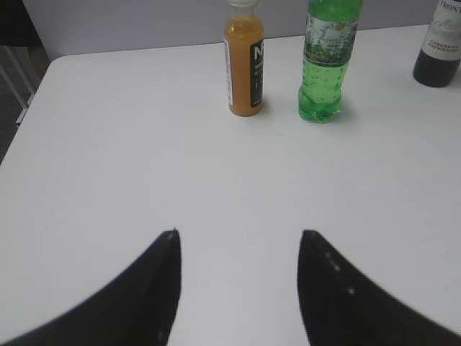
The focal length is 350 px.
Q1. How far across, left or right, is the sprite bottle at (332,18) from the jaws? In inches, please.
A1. From here, 4.0 in to the right.

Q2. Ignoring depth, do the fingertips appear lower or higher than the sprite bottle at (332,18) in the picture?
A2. The fingertips are lower in the picture.

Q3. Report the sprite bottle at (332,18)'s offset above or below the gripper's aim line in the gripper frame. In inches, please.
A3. The gripper should go 3.3 in up.

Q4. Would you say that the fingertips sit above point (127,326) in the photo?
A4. Yes.

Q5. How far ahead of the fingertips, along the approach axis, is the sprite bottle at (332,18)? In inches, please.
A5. The sprite bottle at (332,18): 12.0 in.

